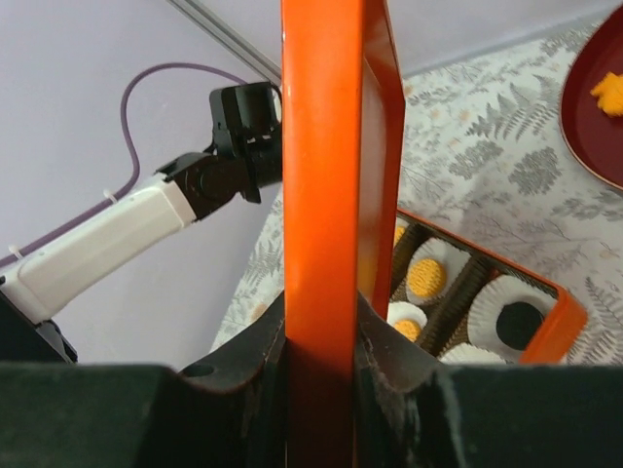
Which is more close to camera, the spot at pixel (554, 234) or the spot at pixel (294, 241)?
the spot at pixel (294, 241)
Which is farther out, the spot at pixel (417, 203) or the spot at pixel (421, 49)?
the spot at pixel (421, 49)
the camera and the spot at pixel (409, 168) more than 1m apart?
no
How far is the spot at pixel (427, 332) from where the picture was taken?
approx. 0.440m
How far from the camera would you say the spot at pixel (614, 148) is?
approx. 0.415m
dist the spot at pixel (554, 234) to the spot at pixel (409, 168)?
approx. 0.252m
